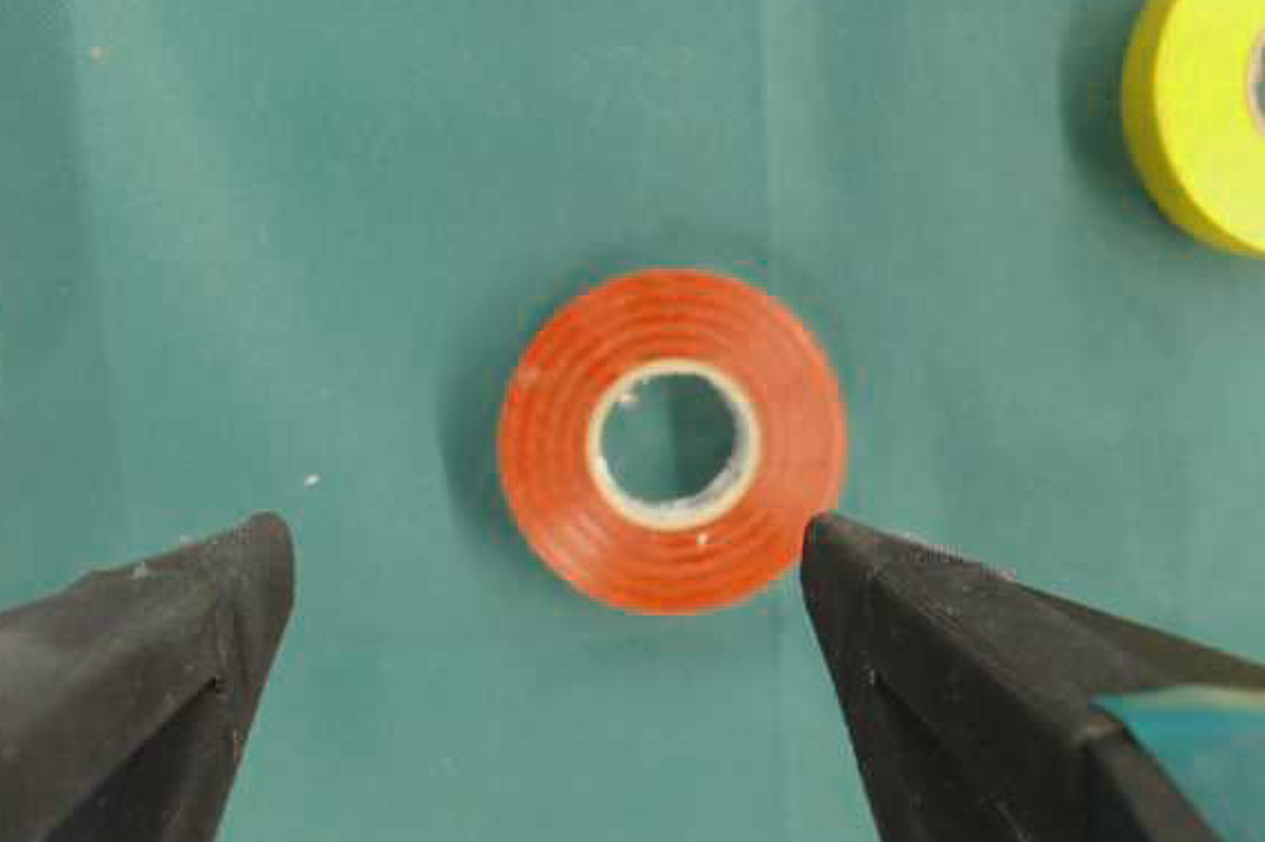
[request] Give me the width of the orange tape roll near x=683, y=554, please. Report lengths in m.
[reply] Probably around 0.074 meters.
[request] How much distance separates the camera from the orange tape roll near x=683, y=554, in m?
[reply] 0.305 meters, roughly.
